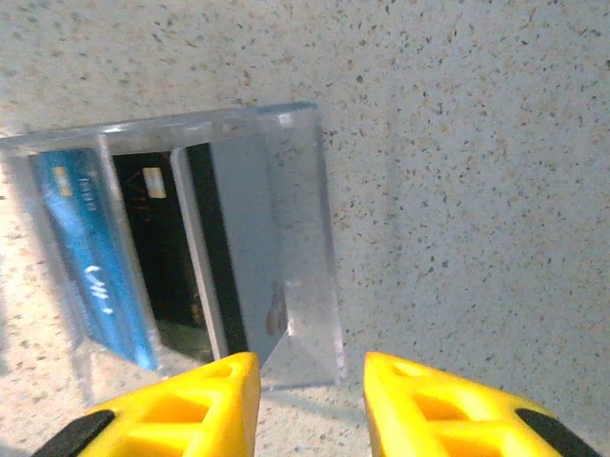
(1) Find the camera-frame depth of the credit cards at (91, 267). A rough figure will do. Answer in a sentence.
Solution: Its depth is about 144 millimeters.
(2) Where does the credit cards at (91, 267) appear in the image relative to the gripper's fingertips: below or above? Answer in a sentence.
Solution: The credit cards at (91, 267) appears above the gripper's fingertips in the image.
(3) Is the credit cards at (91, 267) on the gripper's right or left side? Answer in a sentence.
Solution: That's left.
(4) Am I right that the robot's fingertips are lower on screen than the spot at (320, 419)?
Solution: No.
